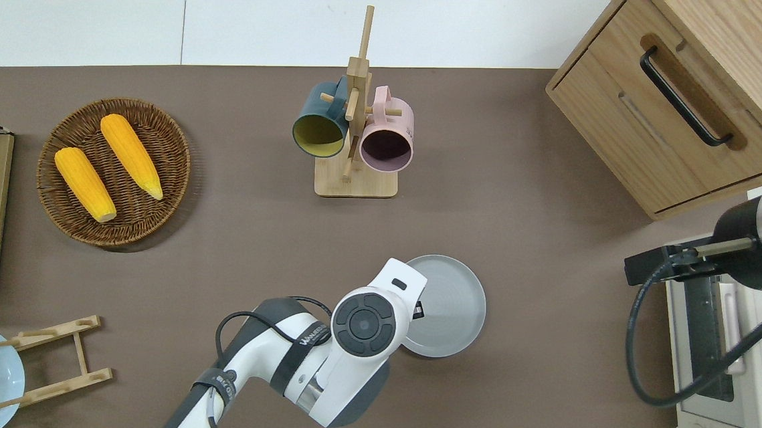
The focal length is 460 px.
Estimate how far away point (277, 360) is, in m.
0.537
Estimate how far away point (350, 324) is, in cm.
50.1
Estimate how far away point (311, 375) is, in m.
0.529
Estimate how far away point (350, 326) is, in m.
0.500
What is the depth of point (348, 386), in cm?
51.8
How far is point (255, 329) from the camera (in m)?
0.538
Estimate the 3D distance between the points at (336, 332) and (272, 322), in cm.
9.0
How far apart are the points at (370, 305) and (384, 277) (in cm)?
15.0
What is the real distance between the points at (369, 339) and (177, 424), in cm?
20.1
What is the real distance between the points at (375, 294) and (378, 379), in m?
0.103
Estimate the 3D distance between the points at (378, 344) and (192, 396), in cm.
19.4
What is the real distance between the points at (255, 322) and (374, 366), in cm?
14.8
